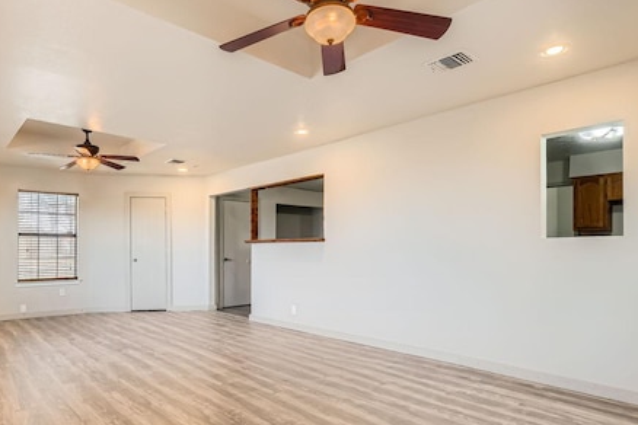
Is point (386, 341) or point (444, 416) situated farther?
point (386, 341)

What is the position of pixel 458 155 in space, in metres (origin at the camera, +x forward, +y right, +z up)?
(4.30, 1.42, 0.57)

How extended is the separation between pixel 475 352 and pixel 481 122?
7.48 ft

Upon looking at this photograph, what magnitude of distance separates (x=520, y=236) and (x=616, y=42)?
1606mm

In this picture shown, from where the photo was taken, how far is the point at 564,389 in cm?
341

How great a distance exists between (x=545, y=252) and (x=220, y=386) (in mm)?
3080

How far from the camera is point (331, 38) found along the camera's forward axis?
7.56 ft

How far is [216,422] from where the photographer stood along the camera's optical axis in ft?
8.50

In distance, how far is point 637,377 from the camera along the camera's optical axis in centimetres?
312

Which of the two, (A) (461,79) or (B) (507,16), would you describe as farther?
(A) (461,79)

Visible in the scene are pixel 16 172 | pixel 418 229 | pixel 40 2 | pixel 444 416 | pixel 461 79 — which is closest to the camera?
pixel 40 2

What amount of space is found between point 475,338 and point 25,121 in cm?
570

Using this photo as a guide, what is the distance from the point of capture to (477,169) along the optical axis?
415cm

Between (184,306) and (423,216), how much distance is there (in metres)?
5.27

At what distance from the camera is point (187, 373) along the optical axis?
12.0 ft

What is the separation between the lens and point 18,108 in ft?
13.1

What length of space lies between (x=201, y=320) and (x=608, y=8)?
6.18 metres

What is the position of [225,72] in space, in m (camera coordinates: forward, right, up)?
(3.32, -0.78, 1.13)

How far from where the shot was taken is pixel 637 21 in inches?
110

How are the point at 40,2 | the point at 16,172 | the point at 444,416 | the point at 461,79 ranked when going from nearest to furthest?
the point at 40,2 < the point at 444,416 < the point at 461,79 < the point at 16,172

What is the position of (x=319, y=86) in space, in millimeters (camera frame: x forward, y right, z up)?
(3699, -8, 1111)

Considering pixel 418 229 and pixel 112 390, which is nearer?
pixel 112 390

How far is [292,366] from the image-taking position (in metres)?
3.98
